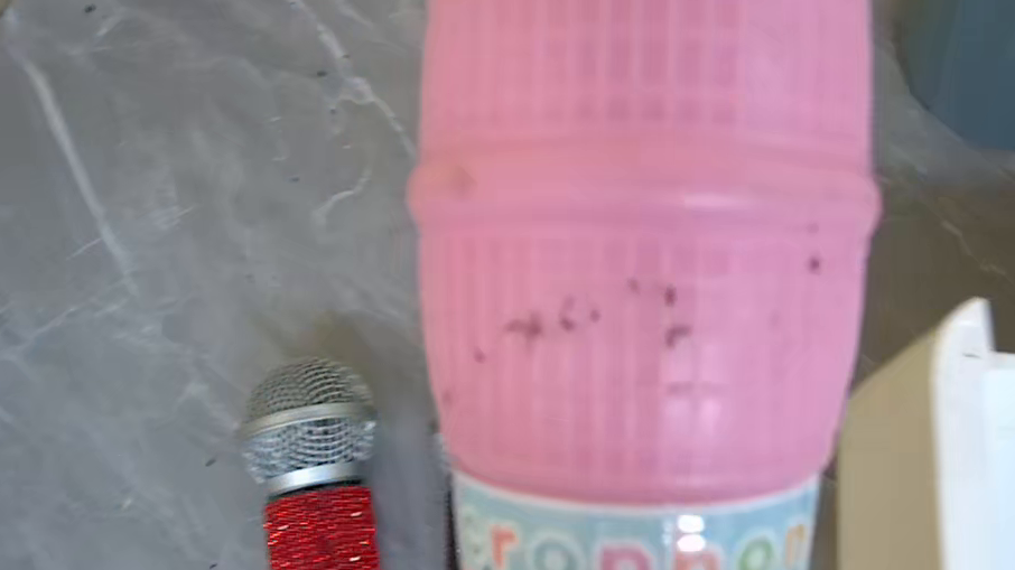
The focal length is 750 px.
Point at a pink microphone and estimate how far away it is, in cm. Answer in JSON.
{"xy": [640, 187], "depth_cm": 6.0}
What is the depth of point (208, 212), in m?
0.346
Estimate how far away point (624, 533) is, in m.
0.064
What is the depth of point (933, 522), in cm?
19.6
